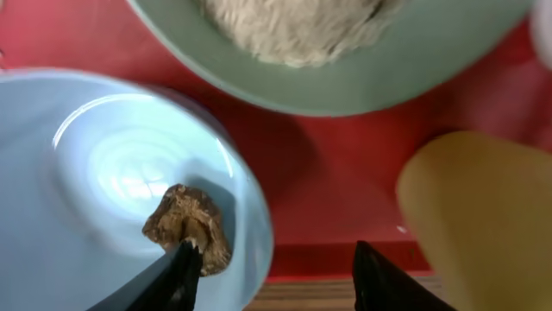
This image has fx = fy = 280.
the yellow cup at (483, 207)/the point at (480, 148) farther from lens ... The point at (480, 148)
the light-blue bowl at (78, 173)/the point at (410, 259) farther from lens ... The point at (410, 259)
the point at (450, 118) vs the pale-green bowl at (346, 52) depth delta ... 2.3 cm
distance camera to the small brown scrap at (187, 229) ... 11.7 cm
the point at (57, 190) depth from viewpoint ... 12.2 cm
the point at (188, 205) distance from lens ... 11.5 cm
